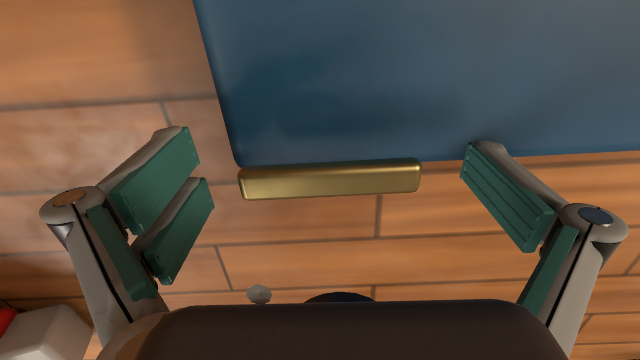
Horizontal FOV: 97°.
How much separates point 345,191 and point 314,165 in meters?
0.016

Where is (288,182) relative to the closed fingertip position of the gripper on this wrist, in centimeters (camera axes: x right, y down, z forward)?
(-1.7, 0.8, -2.5)

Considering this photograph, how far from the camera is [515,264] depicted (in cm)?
24.5

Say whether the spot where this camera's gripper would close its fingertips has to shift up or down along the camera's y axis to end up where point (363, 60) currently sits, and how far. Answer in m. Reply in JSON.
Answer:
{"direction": "up", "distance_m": 0.037}

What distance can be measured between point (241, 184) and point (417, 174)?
6.6 cm

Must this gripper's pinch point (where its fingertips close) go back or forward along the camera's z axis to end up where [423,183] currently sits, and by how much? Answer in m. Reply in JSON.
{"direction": "forward", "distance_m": 0.065}

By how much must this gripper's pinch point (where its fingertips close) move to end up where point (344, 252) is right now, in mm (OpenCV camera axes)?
(15, 67, 103)

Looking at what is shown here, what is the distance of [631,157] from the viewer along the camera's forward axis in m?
0.186

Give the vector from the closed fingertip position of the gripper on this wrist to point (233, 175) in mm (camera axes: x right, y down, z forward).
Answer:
(-64, 4, 61)

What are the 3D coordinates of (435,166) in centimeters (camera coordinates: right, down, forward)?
(7.7, -0.9, 19.0)

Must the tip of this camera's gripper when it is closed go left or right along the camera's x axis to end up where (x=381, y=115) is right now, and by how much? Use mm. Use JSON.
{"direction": "right", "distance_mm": 20}

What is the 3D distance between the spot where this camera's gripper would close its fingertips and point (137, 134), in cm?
12.8

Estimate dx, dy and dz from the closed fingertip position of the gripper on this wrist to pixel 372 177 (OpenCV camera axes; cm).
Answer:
(1.4, 0.6, -2.6)

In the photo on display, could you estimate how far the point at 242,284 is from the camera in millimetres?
259

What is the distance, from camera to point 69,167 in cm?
19.0

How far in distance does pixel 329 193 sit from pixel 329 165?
0.011 m

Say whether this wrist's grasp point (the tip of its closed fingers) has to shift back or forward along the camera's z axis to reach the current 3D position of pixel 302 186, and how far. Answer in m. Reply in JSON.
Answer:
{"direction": "back", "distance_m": 0.024}

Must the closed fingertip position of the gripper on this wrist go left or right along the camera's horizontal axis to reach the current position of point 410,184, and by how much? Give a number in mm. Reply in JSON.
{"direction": "right", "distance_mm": 29}

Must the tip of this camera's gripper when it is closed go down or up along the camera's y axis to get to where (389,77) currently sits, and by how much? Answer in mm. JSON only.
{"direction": "up", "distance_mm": 32}

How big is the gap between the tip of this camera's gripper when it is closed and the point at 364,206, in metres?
0.085
